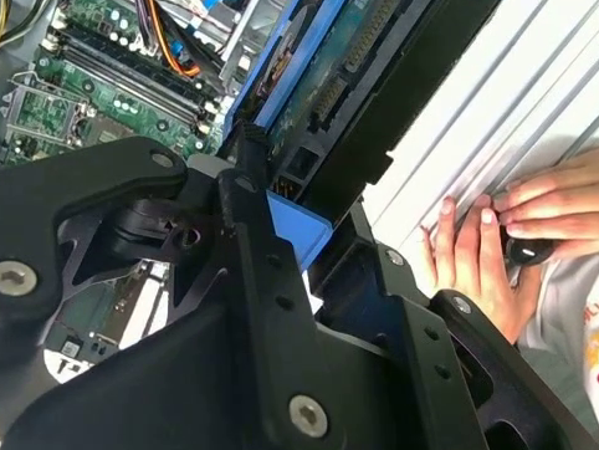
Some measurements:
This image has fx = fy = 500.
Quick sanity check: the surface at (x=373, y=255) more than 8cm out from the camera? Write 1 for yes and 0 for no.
1

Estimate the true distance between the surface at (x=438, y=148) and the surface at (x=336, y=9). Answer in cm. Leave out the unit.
38.4

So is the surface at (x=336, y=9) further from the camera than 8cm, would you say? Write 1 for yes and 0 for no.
1

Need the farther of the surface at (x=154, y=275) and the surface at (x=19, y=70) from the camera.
surface at (x=154, y=275)

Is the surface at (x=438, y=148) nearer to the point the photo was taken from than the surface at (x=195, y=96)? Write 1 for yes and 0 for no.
0

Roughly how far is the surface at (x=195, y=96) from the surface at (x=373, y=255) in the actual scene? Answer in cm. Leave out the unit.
33.0

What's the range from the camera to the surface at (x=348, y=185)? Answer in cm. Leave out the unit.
12.7

